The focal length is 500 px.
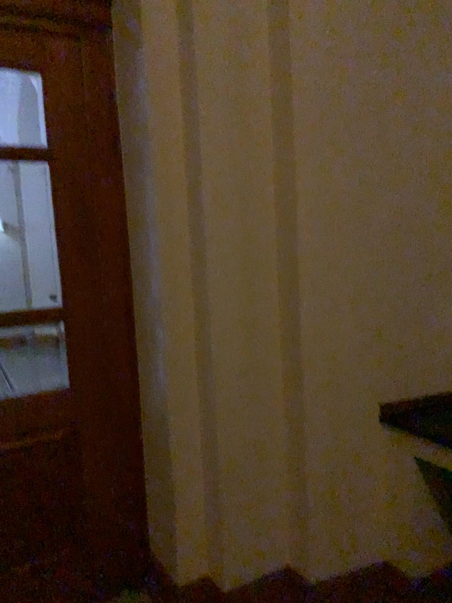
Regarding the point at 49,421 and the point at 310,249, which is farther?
the point at 49,421

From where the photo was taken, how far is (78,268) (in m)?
2.29

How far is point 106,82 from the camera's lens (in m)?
2.27

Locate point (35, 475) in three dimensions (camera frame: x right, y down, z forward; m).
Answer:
(-0.85, 0.82, 2.25)

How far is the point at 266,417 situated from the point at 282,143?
1161mm

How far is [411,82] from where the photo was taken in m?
2.18

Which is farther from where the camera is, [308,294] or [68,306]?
[68,306]

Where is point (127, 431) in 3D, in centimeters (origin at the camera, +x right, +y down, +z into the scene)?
(-47, 66, 241)

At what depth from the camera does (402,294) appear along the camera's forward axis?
2.24m

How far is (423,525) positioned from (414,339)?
80 cm

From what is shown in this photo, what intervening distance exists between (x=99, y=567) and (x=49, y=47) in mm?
2406

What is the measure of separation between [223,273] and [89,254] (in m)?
0.68

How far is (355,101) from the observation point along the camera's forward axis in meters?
2.09

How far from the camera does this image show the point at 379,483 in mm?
2250

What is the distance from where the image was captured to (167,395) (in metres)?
2.18

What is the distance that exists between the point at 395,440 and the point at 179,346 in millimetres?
1017

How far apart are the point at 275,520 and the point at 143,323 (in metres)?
1.05

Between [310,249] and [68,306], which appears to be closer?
[310,249]

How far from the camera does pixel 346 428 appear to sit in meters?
2.17

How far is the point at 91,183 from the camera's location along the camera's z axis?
2281 mm

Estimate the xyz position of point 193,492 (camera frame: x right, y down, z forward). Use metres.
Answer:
(-0.14, 0.86, 2.18)
